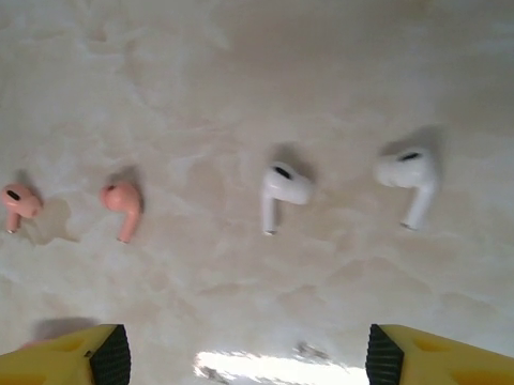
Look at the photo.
To center the white earbud at (411, 170) on the gripper's axis, what sideways and vertical motion is required in m? Round it. Answer in a sentence.
You'd go 0.06 m right and 0.01 m up.
From the fingertips, how far forward (along the gripper axis) is the white earbud at (411, 170) in m? Round it. Tell me briefly.
About 0.07 m.
